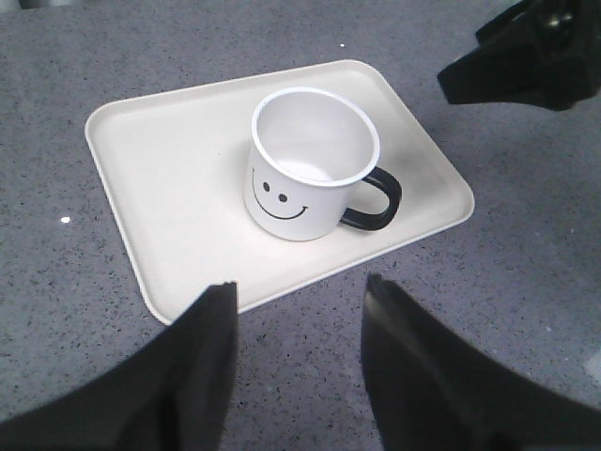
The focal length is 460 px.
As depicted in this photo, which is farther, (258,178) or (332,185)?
(258,178)

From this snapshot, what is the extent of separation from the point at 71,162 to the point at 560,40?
34.8 centimetres

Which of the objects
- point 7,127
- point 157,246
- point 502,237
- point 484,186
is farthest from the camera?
point 484,186

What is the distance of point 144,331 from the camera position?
0.314m

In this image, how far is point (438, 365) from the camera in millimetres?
77

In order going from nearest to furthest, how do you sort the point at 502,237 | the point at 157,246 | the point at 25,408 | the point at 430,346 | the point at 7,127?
the point at 430,346, the point at 25,408, the point at 157,246, the point at 7,127, the point at 502,237

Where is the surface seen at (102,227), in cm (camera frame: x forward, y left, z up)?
(35.0, 15.0, -1.8)

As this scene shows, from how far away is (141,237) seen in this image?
1.148ft

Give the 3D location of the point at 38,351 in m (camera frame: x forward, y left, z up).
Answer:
(0.294, 0.167, -0.093)

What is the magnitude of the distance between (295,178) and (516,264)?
239 mm

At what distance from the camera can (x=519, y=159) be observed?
1.625ft

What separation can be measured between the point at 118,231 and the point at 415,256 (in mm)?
241

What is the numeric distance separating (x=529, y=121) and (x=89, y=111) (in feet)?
1.534

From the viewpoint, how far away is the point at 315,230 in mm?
356

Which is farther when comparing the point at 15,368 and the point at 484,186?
the point at 484,186

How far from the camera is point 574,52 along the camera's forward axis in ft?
0.639

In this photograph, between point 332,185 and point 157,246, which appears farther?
point 157,246

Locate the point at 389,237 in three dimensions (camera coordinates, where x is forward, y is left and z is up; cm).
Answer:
(39.7, -7.6, -2.8)

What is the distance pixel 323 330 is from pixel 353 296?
3.8 centimetres

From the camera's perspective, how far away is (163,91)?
0.443 m

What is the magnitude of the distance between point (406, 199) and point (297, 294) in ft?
0.475

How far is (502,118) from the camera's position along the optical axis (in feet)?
1.732

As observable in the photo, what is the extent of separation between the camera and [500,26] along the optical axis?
11.23 inches
